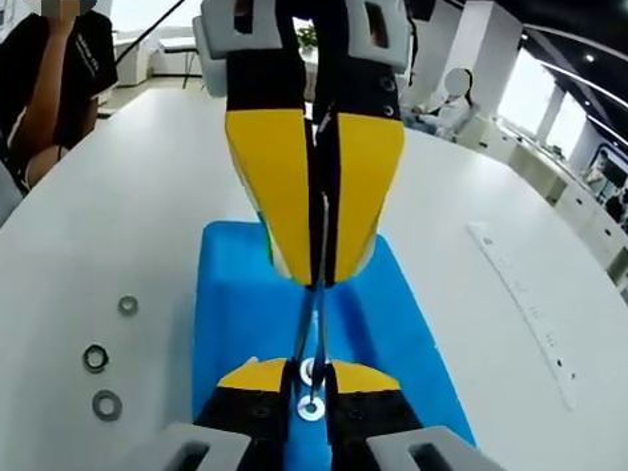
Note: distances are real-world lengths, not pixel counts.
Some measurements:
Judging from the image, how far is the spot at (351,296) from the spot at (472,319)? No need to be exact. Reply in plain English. Around 13 centimeters.
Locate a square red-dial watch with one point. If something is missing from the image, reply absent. absent
